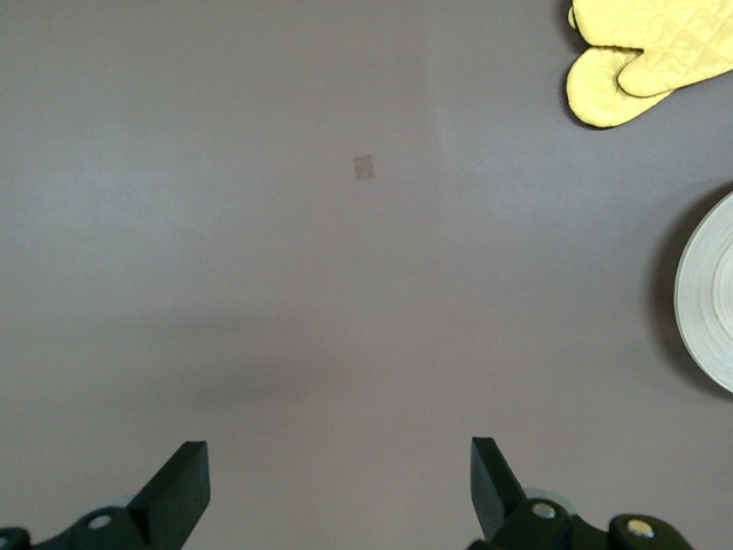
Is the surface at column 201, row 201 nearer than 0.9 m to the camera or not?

Yes

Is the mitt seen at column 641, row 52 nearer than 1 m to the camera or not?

Yes

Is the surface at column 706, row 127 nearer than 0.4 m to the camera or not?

No

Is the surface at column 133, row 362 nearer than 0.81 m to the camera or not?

Yes

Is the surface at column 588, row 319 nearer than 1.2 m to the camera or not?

Yes

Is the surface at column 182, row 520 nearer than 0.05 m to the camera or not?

No

